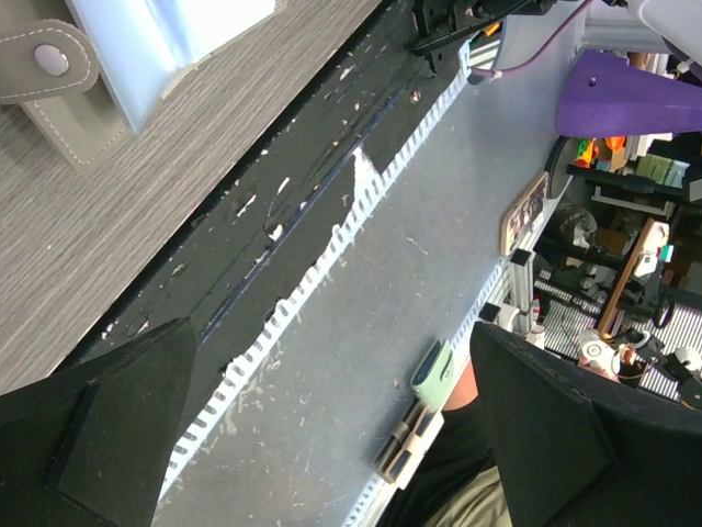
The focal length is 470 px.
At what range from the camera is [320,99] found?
0.326m

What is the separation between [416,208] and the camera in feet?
1.568

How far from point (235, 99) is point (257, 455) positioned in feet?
0.935

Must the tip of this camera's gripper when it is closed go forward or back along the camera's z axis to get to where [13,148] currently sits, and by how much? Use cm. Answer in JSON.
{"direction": "forward", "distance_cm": 4.3}

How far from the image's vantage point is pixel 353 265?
42.2 cm

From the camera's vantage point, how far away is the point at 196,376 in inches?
12.31

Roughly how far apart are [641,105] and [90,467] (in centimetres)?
78.1

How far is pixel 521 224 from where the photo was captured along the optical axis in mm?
741

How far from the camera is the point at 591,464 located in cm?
7.9

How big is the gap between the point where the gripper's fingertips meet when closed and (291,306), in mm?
223

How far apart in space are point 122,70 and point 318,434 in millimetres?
382

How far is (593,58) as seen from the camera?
712 mm

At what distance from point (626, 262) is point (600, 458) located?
3.180 metres

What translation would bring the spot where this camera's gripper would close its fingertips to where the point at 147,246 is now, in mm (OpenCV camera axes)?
(-105, -28, 107)

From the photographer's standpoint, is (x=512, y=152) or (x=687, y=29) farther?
(x=512, y=152)

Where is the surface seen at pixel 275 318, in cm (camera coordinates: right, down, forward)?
(-5.7, 4.2, 35.9)

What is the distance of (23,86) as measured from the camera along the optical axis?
14.5cm

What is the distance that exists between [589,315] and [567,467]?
3921 mm

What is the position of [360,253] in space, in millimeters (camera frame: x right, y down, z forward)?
(8, -9, 424)

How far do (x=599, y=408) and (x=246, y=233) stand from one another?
26.2 cm

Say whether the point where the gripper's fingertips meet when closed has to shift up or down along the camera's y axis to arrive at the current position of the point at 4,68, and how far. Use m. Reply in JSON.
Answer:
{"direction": "up", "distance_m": 0.078}

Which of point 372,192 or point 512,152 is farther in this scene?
point 512,152

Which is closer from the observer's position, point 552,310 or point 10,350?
point 10,350

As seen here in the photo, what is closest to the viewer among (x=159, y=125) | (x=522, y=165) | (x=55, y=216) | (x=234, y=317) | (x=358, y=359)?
(x=55, y=216)

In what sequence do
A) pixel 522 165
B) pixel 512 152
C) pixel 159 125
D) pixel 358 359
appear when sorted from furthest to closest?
pixel 522 165 > pixel 512 152 > pixel 358 359 > pixel 159 125

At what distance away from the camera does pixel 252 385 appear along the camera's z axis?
36.1 cm

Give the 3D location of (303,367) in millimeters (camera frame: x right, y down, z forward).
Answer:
(-42, 90, 409)
